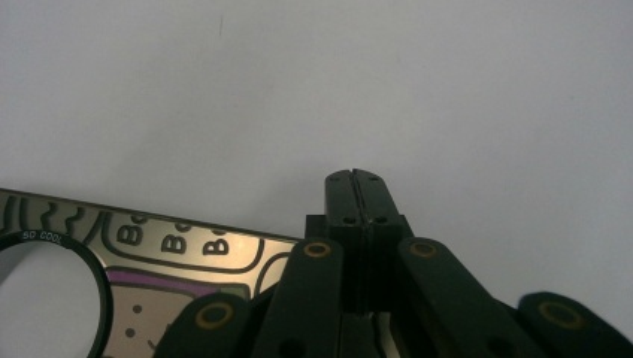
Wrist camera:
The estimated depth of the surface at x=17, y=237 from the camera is 9.7 cm.
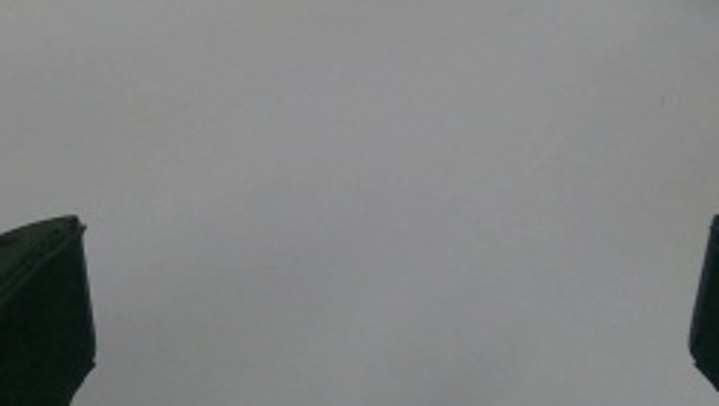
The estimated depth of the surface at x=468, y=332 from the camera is 17.8 cm.
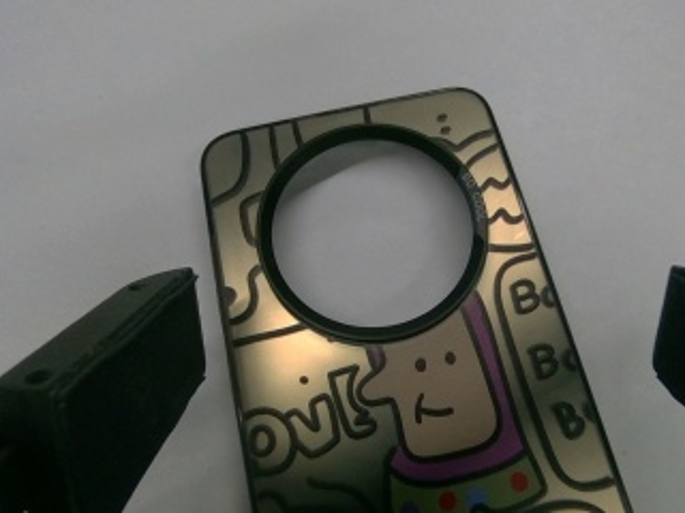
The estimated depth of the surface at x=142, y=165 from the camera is 13.7 cm.
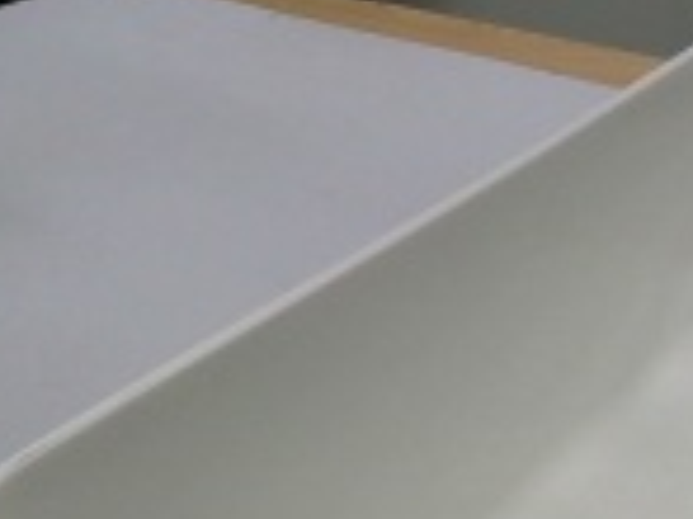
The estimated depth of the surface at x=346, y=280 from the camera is 18.8 cm.
